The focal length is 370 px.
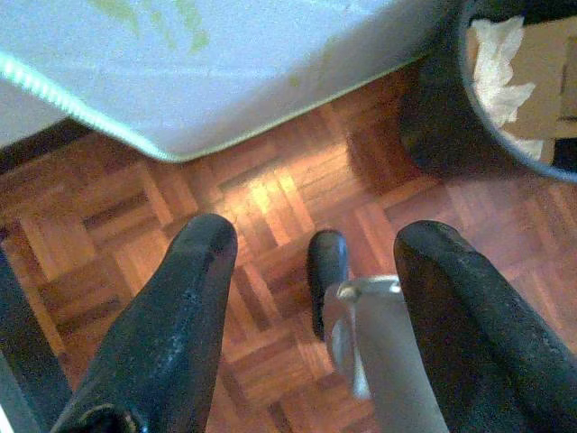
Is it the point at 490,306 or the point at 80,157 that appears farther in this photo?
the point at 80,157

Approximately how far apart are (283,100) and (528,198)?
47.8 centimetres

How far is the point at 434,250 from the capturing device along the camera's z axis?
0.08 meters

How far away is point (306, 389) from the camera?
0.65 metres

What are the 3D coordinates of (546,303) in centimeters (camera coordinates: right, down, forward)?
(46.9, 15.4, 65.9)

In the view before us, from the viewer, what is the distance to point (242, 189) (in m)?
0.64

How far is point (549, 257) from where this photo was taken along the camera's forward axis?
656 millimetres

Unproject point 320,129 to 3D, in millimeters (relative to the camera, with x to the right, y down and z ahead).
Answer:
(52, -157, 638)

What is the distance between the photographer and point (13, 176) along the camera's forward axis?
64.7 centimetres

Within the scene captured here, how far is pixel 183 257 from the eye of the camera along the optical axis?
0.245ft

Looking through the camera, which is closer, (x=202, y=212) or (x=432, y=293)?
(x=432, y=293)

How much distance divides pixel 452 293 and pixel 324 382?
2.082 feet

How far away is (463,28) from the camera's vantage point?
0.38m

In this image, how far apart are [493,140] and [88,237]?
2.118ft

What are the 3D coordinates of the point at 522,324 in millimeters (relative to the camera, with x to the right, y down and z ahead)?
(39, 18, 61)

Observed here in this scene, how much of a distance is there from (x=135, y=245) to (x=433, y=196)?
0.54 metres

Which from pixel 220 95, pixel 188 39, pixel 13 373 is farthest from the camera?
pixel 13 373

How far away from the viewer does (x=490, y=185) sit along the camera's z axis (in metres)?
0.65

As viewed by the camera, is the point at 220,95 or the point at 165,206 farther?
the point at 165,206

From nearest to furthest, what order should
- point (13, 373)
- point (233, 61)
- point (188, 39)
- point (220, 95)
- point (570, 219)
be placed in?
point (188, 39), point (233, 61), point (220, 95), point (13, 373), point (570, 219)

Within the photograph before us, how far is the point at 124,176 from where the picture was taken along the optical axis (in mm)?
641

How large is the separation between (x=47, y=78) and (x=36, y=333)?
0.53 metres

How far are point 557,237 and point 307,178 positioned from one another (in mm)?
468
